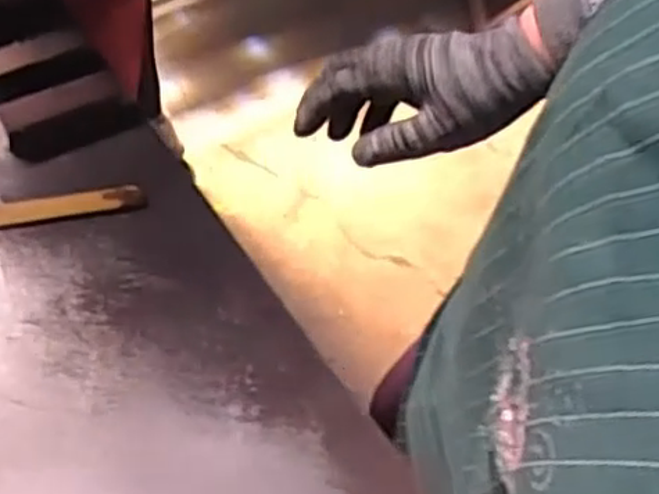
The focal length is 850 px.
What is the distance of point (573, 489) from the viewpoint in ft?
0.78

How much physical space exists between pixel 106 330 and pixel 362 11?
1.55 m

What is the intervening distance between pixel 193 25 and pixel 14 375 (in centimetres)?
133.4

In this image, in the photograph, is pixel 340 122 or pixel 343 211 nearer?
pixel 340 122

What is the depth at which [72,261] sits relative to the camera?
0.60 meters

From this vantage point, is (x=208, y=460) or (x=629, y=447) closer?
(x=629, y=447)

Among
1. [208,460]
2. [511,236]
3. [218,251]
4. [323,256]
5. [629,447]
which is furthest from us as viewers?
[323,256]

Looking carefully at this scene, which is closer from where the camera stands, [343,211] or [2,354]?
[2,354]

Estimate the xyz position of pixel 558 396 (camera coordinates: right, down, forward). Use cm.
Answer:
(6.1, 4.1, 25.2)

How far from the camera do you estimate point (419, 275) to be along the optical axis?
1558 millimetres

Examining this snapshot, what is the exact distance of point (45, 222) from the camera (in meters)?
0.61

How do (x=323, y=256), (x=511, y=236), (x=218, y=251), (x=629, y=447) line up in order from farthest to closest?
(x=323, y=256) → (x=218, y=251) → (x=511, y=236) → (x=629, y=447)

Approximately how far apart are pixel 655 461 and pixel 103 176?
514mm

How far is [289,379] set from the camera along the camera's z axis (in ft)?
1.93

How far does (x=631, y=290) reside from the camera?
0.785ft

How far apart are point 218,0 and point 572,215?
169.8 cm

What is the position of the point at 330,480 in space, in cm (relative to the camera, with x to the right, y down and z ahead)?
(-0.2, 15.2, 56.5)

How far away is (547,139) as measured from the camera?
0.29m

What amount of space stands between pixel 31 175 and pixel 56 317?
12.8 centimetres

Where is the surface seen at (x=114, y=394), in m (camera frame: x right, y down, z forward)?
(-0.146, 0.100, 0.560)

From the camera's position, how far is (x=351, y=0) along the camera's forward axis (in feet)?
6.58

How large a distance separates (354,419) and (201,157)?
3.442ft

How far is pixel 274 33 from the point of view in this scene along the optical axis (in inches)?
74.80
